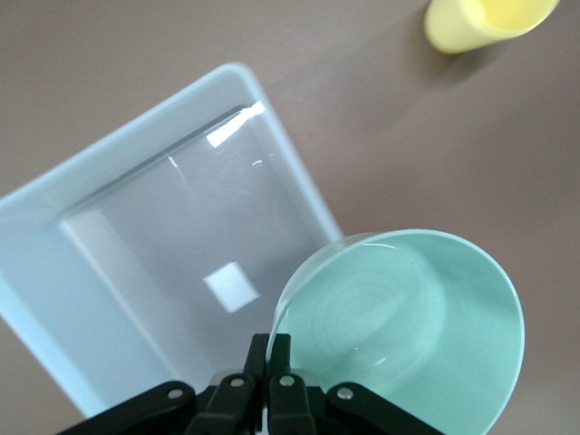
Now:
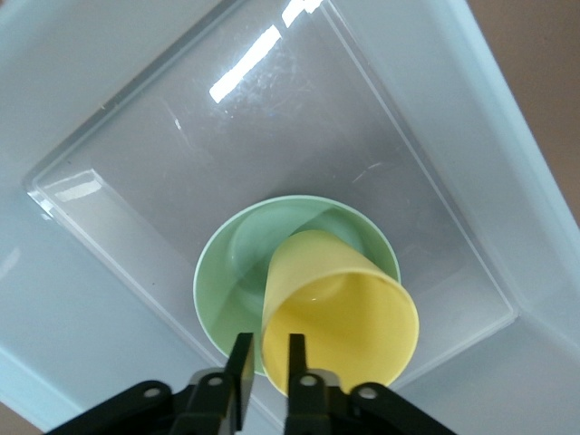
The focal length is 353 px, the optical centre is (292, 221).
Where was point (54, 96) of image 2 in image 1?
[89, 168]
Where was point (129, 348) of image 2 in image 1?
[107, 337]
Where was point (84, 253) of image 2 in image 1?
[87, 269]
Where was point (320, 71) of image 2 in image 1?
[256, 172]
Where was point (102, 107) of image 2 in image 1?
[118, 177]
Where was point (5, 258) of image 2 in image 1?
[40, 266]
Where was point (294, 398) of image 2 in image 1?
on the gripper
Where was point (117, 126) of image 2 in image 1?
[125, 190]
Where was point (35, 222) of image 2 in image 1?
[59, 245]
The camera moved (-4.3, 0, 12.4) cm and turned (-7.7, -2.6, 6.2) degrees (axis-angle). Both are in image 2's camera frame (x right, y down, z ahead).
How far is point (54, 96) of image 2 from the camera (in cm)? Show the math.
Same point in image 1: (89, 168)
Lens distortion: small
Corrected for the turn = (89, 168) rotated by (7.7, 2.6, -6.2) degrees = (98, 142)
Parallax in y = 142 − 96 = 46 px
Pixels from centre = 142 − 221 = -79 px
Depth = (focal length × move down − pixels from centre × move ahead) / parallax = (353 × 0 − (-79) × 12.4) / 46 = (0 − (-979.6)) / 46 = 979.6 / 46 = 21.3 cm
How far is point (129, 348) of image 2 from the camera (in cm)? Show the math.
Same point in image 1: (107, 337)
Lens distortion: small
Corrected for the turn = (107, 337) rotated by (7.7, 2.6, -6.2) degrees = (143, 302)
Parallax in y = 302 − 348 = -46 px
Pixels from centre = 302 − 221 = 81 px
Depth = (focal length × move down − pixels from centre × move ahead) / parallax = (353 × 0 − 81 × 12.4) / (-46) = (0 − 1004.4) / (-46) = -1004.4 / (-46) = 21.8 cm
